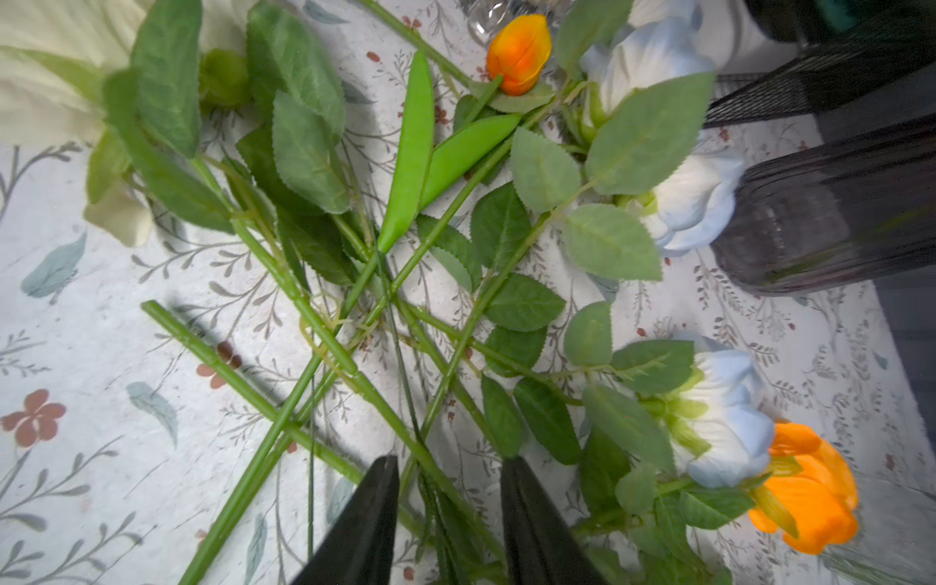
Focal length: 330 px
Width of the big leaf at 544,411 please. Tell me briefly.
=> The big leaf at 544,411: about 2.4 centimetres.
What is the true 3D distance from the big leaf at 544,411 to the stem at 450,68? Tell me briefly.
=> Around 20.3 centimetres, point to point.
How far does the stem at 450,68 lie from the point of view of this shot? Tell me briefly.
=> Depth: 20.7 centimetres.
